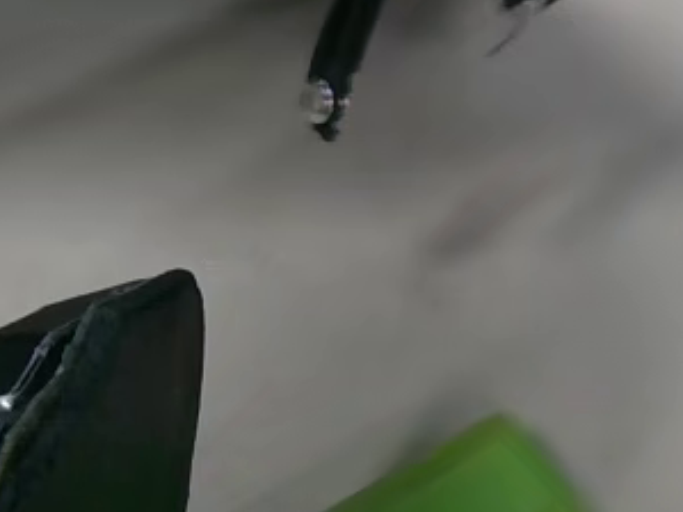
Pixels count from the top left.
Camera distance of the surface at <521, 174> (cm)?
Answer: 18.5
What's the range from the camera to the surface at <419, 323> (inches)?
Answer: 6.6
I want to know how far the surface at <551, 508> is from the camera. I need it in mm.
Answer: 138
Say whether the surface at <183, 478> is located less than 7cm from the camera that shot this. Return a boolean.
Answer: false
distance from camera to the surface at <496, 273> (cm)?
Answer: 17.3
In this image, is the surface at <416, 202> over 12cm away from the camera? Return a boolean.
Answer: true
